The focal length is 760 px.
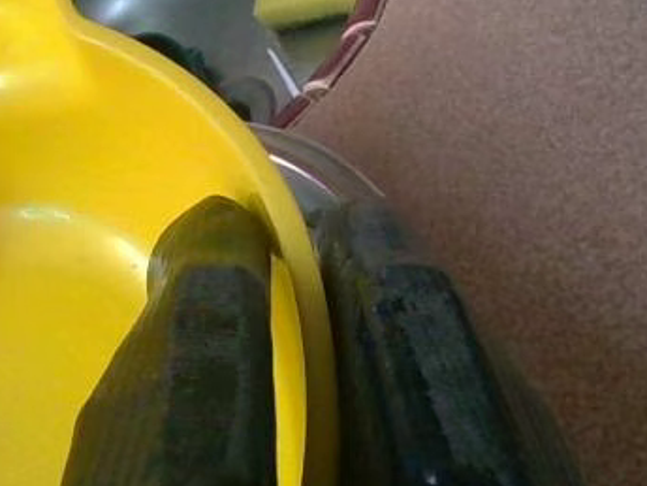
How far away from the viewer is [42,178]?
0.135 meters

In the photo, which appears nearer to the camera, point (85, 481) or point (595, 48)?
point (85, 481)

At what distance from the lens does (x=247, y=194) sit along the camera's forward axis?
0.297ft

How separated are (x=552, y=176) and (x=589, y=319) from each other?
29 mm

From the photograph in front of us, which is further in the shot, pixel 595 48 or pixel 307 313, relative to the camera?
pixel 595 48

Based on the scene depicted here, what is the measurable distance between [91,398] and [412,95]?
0.398 feet

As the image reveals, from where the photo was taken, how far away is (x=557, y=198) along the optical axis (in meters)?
0.139

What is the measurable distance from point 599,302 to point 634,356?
0.034 feet

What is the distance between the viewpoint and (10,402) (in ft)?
0.442

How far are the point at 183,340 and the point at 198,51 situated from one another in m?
0.463

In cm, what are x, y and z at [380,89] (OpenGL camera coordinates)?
(1.3, 3.6, -17.7)

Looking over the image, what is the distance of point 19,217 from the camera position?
142 mm

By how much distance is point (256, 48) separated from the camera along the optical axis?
19.28 inches

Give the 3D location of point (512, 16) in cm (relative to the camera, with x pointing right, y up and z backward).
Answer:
(4.1, 5.0, -16.8)

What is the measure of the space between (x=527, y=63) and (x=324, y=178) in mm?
54

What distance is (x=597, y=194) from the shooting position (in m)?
0.135

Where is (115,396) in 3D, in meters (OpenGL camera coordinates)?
(-0.018, -0.013, -0.064)

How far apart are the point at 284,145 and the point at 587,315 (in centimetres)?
6.1

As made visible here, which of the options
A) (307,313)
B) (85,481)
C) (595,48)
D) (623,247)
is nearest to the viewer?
(85,481)

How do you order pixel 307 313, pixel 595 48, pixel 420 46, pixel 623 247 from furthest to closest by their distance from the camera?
pixel 420 46
pixel 595 48
pixel 623 247
pixel 307 313

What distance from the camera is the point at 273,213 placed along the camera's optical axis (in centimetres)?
8.4

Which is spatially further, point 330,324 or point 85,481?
point 330,324

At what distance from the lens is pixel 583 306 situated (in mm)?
127
